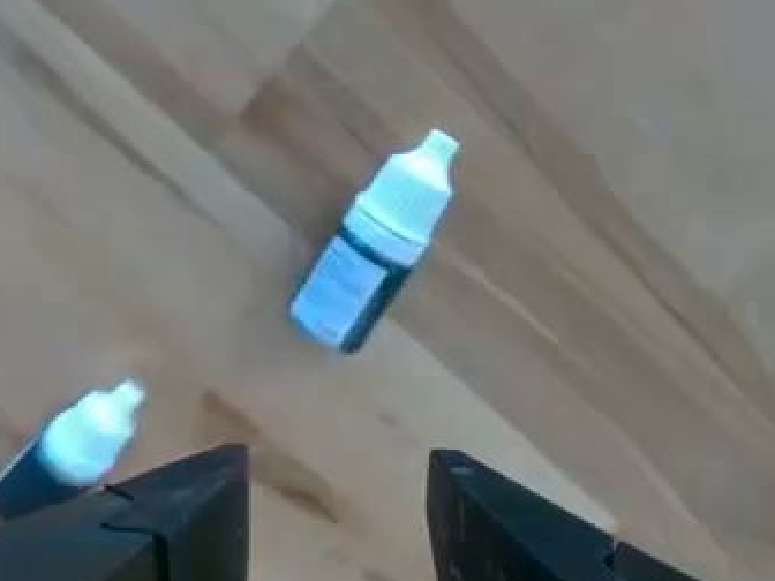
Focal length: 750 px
From the viewpoint of the camera, is the cap near (86, 436) to the right or left of the white-capped bottle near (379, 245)?
Left.
what vertical direction in the picture gets the gripper away from the white-capped bottle, down or up?
Down.
From the white-capped bottle, is the cap near (86, 436) down or up in the frame?
Down.
